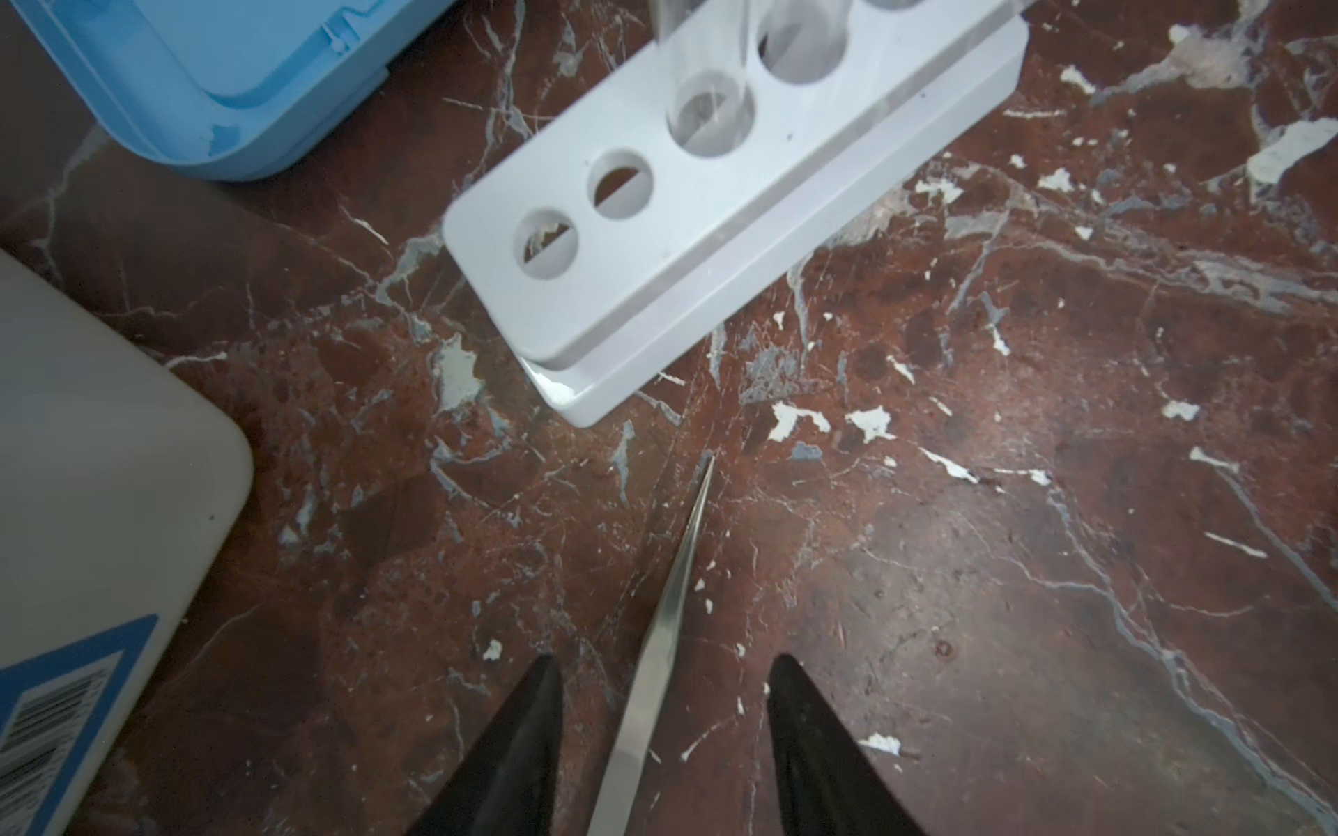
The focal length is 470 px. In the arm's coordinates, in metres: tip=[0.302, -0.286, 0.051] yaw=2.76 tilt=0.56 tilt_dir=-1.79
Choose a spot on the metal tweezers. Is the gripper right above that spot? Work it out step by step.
Metal tweezers: pixel (652, 674)
Going straight down, the gripper lands at: (677, 617)
Offset right in the image ≈ -0.007 m
Offset up in the image ≈ -0.015 m
Image right, in the arm's axes = (cos(yaw), sin(yaw)) = (cos(2.76), sin(2.76)) = (-0.928, 0.372)
Image up, in the arm's axes = (-sin(yaw), cos(yaw)) = (-0.372, -0.928)
Move = offset right * image right + offset up * image up = -0.007 * (-0.928, 0.372) + (-0.015) * (-0.372, -0.928) = (0.012, 0.011) m
Goal = tip + move = (0.302, -0.286) + (0.012, 0.011) = (0.314, -0.275) m
Length of the move = sqrt(0.012^2 + 0.011^2) = 0.016 m
Lined up (within 0.02 m)? 0.016 < 0.02, so yes
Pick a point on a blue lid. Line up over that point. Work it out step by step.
Blue lid: pixel (216, 85)
Going straight down, the gripper lands at: (677, 617)
Offset right in the image ≈ -0.143 m
Offset up in the image ≈ 0.154 m
Image right, in the arm's axes = (cos(yaw), sin(yaw)) = (cos(2.76), sin(2.76)) = (-0.928, 0.372)
Image up, in the arm's axes = (-sin(yaw), cos(yaw)) = (-0.372, -0.928)
Move = offset right * image right + offset up * image up = -0.143 * (-0.928, 0.372) + 0.154 * (-0.372, -0.928) = (0.075, -0.196) m
Goal = tip + move = (0.302, -0.286) + (0.075, -0.196) = (0.377, -0.482) m
Length of the move = sqrt(0.075^2 + (-0.196)^2) = 0.210 m
Lined up already (within 0.02 m)? 0.210 >= 0.02, so no
